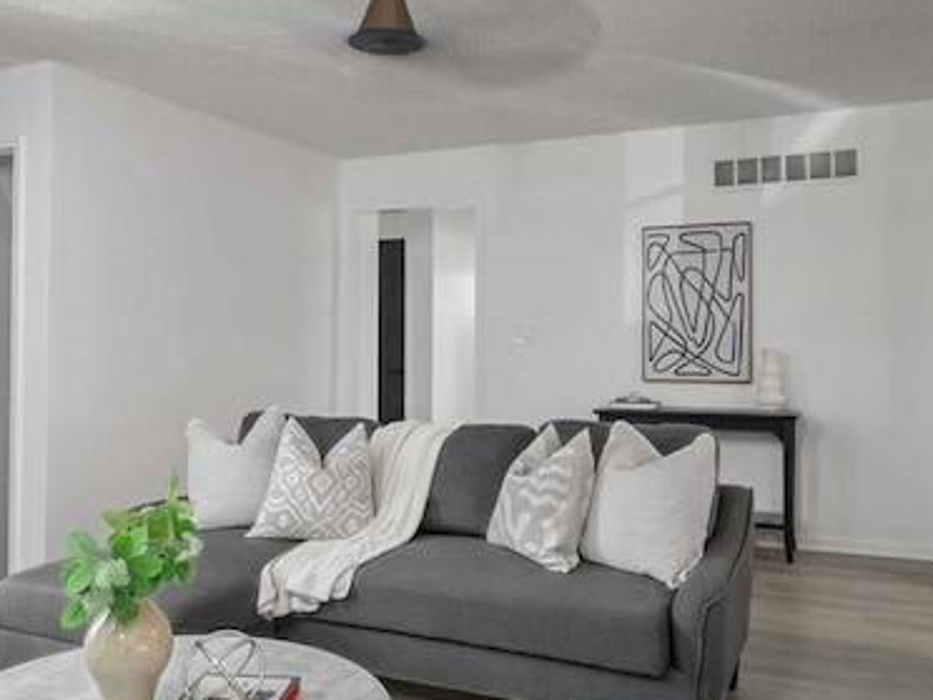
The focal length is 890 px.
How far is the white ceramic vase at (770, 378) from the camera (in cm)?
514.1
